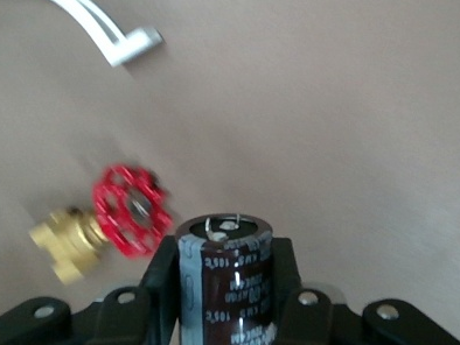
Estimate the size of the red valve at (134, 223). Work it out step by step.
Physical size ≈ 4.9 cm
Endpoints: (120, 164), (143, 255)
Apparent size = √((143 − 120)² + (255 − 164)²) = 94 px
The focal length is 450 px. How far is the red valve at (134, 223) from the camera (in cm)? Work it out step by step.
Depth = focal length × physical size / apparent size = 450 × 4.9 / 94 = 23.5 cm
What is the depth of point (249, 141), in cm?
26.8
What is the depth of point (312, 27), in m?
0.261
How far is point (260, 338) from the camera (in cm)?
13.2
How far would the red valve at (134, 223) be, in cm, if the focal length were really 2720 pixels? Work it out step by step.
Depth = focal length × physical size / apparent size = 2720 × 4.9 / 94 = 141.8 cm
